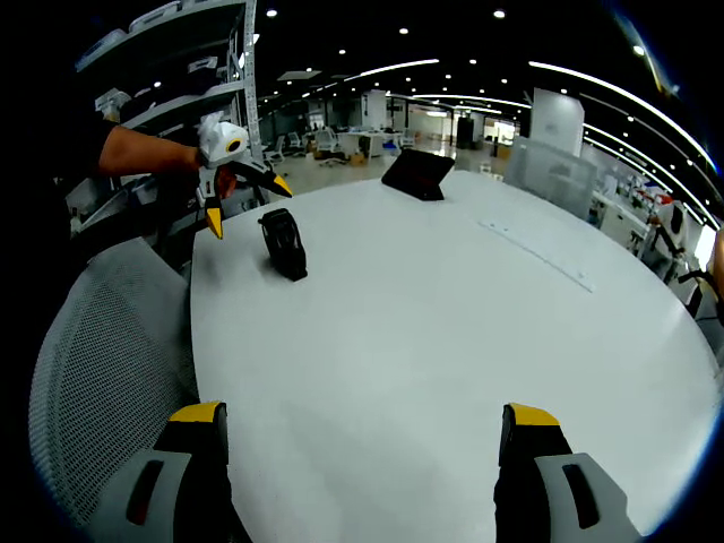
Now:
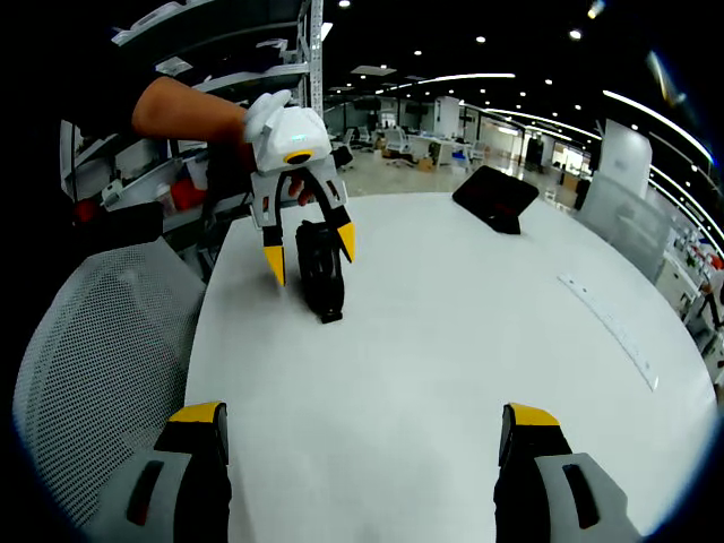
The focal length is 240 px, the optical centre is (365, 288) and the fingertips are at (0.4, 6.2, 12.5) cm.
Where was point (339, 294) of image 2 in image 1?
[302, 258]
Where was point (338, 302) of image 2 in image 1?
[302, 264]
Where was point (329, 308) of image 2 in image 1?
[296, 268]
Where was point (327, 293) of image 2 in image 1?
[292, 258]
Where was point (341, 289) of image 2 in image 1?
[302, 255]
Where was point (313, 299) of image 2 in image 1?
[282, 266]
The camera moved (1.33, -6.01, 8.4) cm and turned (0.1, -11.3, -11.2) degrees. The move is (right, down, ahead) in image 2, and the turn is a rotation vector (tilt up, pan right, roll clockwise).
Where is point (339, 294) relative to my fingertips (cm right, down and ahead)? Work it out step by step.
In image 1: (302, 258)
Lens distortion: small
With the camera's turn undone = (302, 258) rotated by (-0.1, 11.3, 11.2) degrees = (357, 252)
Parallax in y = 252 - 294 = -42 px
Pixels from centre = 252 - 288 = -36 px
Depth = (focal length × move down - pixels from centre × move ahead) / parallax = (240 × (-6.01) - (-36) × 8.4) / (-42) = (-1442.4 - (-302.4)) / (-42) = -1140 / (-42) = 27.1 cm
Right of the camera = (x - centre x) × depth / focal length = (339 - 365) × 27.1 / 240 = -2.9 cm
Down from the camera = (y - centre y) × depth / focal length = (294 - 288) × 27.1 / 240 = 0.7 cm
From the fingertips = (right, down, depth) - fingertips = (-2.9, 0.7, 27.1) - (0.4, 6.2, 12.5) = (-3.3, -5.5, 14.6) cm
Between the fingers? no
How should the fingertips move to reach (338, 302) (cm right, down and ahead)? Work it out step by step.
In image 1: (302, 264)
Lens distortion: small
With the camera's turn undone = (302, 264) rotated by (-0.1, 11.3, 11.2) degrees = (356, 258)
Parallax in y = 258 - 302 = -44 px
Pixels from centre = 258 - 288 = -30 px
Depth = (focal length × move down - pixels from centre × move ahead) / parallax = (240 × (-6.01) - (-30) × 8.4) / (-44) = (-1442.4 - (-252)) / (-44) = -1190.4 / (-44) = 27.1 cm
Right of the camera = (x - centre x) × depth / focal length = (338 - 365) × 27.1 / 240 = -3.0 cm
Down from the camera = (y - centre y) × depth / focal length = (302 - 288) × 27.1 / 240 = 1.6 cm
From the fingertips = (right, down, depth) - fingertips = (-3.0, 1.6, 27.1) - (0.4, 6.2, 12.5) = (-3.4, -4.6, 14.6) cm
Between the fingers? no
